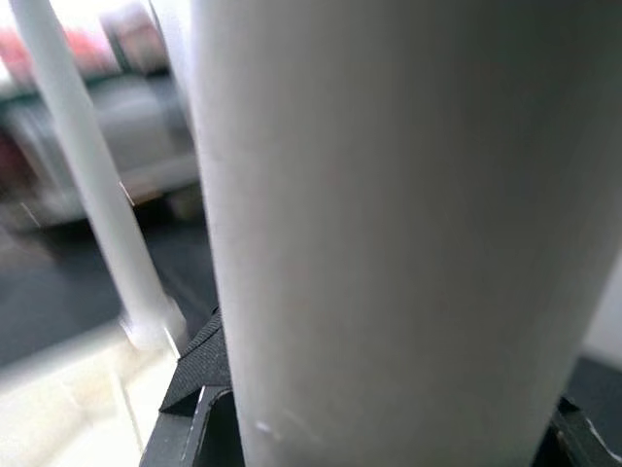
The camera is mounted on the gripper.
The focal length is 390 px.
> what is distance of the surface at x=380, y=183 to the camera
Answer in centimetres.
4.0
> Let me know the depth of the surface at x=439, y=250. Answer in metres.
0.042
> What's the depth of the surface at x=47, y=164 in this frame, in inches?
22.4
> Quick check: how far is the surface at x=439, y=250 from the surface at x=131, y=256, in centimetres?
34.1
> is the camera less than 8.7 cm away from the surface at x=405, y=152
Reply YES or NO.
YES
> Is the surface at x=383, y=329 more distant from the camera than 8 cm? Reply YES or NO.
NO
